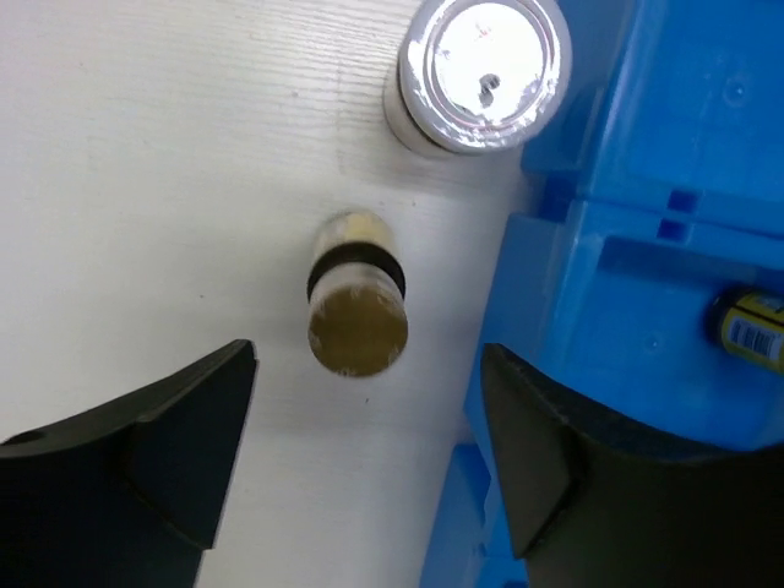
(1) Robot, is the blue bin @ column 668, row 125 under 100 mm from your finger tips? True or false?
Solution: False.
